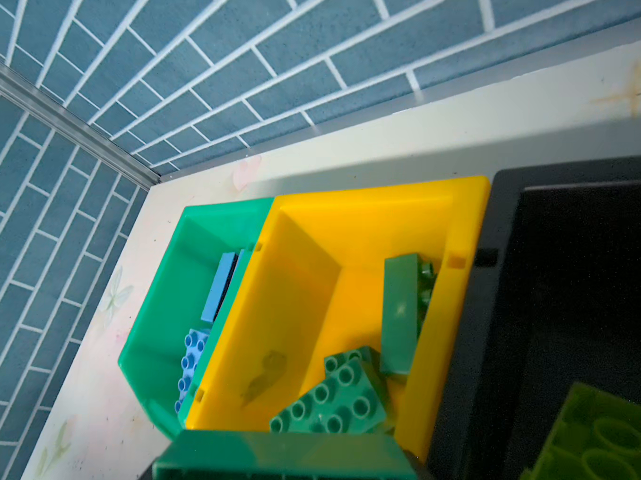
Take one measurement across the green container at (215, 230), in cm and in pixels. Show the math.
Actual size ≈ 18.2 cm
Edge pixels: (144, 409), (227, 203)
Size in the image = sqrt((227 - 144)^2 + (409 - 203)^2) = 222 px
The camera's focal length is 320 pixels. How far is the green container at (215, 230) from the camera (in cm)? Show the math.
Depth = focal length * actual size / size in the image = 320 * 18.2 / 222 = 26.2 cm
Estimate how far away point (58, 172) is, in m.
0.584
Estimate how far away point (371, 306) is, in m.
0.221
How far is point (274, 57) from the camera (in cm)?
31.6
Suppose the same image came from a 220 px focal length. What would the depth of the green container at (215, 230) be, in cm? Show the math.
Depth = focal length * actual size / size in the image = 220 * 18.2 / 222 = 18.0 cm
